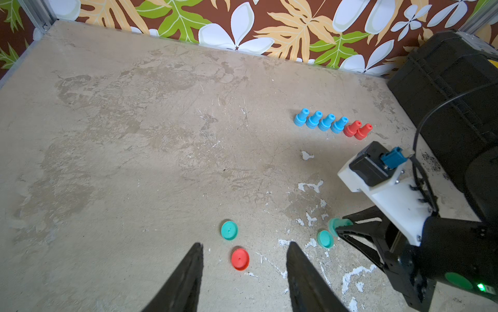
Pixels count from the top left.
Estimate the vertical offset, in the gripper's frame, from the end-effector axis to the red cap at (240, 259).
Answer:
down by 15.7 centimetres
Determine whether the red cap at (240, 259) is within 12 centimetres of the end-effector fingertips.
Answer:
no
